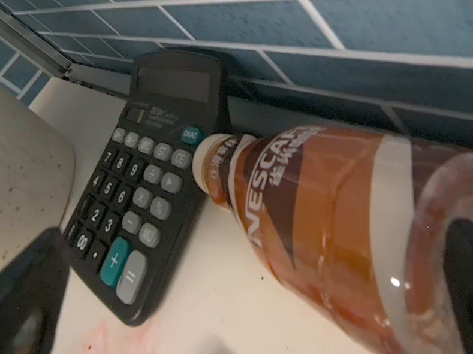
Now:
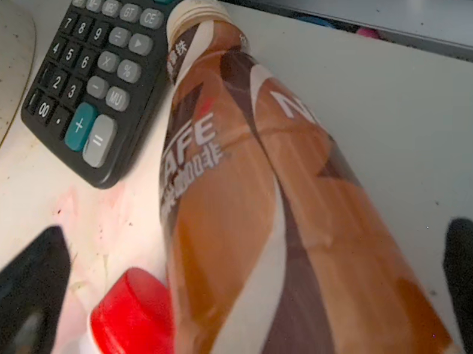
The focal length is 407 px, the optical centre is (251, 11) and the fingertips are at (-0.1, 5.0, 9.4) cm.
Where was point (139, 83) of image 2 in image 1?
[169, 221]
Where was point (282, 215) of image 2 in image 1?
out of view
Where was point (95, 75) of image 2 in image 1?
[130, 210]
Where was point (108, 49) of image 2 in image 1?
[143, 185]
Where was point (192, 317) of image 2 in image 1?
out of view
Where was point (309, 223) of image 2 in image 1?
out of view
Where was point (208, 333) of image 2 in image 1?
out of view
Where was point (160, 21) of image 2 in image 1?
[189, 161]
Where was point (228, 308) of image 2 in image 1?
out of view
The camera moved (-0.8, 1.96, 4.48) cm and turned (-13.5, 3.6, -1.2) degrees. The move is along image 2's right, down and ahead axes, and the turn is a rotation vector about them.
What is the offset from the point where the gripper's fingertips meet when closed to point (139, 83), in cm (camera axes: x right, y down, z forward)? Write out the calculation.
Match in image 1: (169, 221)
Lens distortion: small, but non-square pixels can throw off triangulation
Estimated depth ~ 20.4 cm
Right of the camera ~ -5.6 cm
Down from the camera ~ 3.4 cm
Offset = (right, down, depth) - fingertips = (-5.6, 3.4, 20.4) - (-0.1, 5.0, 9.4) = (-5.5, -1.6, 11.0) cm
Would the fingertips close on that exact spot? no
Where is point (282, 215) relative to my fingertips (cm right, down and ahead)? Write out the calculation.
Match in image 1: out of view, so can't triangulate
Estimated depth ~ 8.9 cm
Right of the camera ~ 0.7 cm
Down from the camera ~ 4.2 cm
Offset = (right, down, depth) - fingertips = (0.7, 4.2, 8.9) - (-0.1, 5.0, 9.4) = (0.8, -0.8, -0.5) cm
Would the fingertips close on that exact spot? yes
